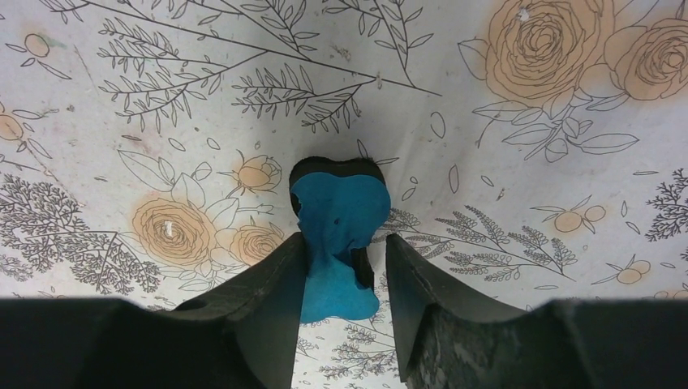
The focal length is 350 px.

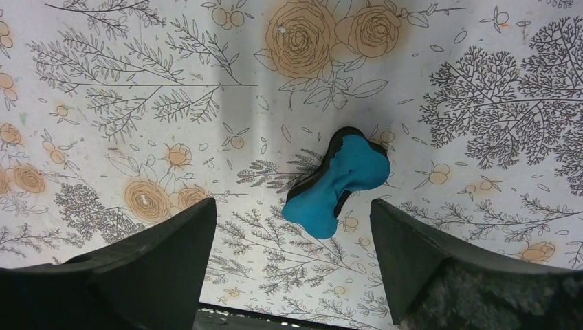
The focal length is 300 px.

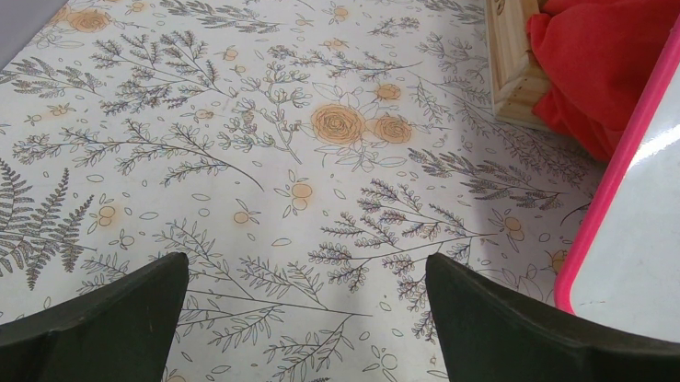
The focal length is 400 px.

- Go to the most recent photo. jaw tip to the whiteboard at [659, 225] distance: 15.8 cm
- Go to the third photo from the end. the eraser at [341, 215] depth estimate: 13.3 cm
